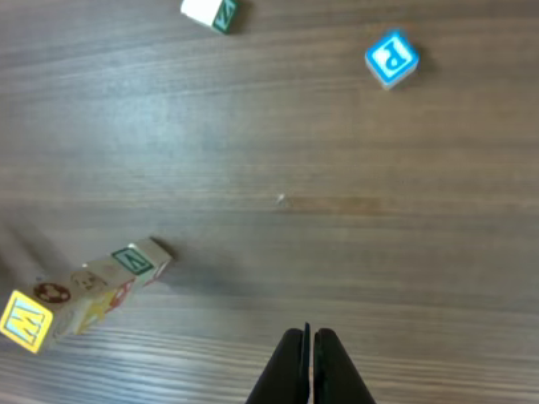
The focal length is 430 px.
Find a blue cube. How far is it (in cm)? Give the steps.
Pixel: (392, 56)
Edges: (374, 72), (410, 45)
Size in pixels = sqrt((410 - 374)^2 + (72 - 45)^2) = 45 px
Real size: about 3.3 cm
Depth = focal length * real size / size in pixels = 430 * 3.3 / 45 = 31.5 cm
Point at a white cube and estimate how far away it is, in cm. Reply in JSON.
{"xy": [210, 5], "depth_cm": 34.2}
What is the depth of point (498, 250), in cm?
34.8
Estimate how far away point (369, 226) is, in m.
0.36
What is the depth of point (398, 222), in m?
0.36
